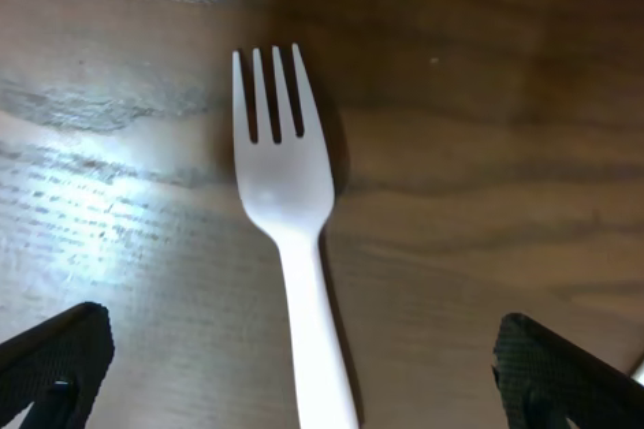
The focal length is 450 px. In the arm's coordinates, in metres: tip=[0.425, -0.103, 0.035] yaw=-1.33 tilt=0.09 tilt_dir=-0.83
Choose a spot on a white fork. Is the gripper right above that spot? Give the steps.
White fork: at (283, 170)
Going straight down, the gripper lands at: (289, 242)
Gap right in the picture ≈ -0.002 m
Gap up in the picture ≈ 0.025 m
Picture right, in the arm's axes = (cos(yaw), sin(yaw)) = (cos(-1.33), sin(-1.33)) = (0.238, -0.971)
Picture up, in the arm's axes = (-sin(yaw), cos(yaw)) = (0.971, 0.238)
Move = gap right × picture right + gap up × picture up = -0.002 × (0.238, -0.971) + 0.025 × (0.971, 0.238) = (0.024, 0.008) m
New position = tip + move = (0.425, -0.103) + (0.024, 0.008) = (0.449, -0.095) m
Length of the move = √(0.024² + 0.008²) = 0.025 m
Lined up (within 0.02 m)? 0.025 ≥ 0.02, so no
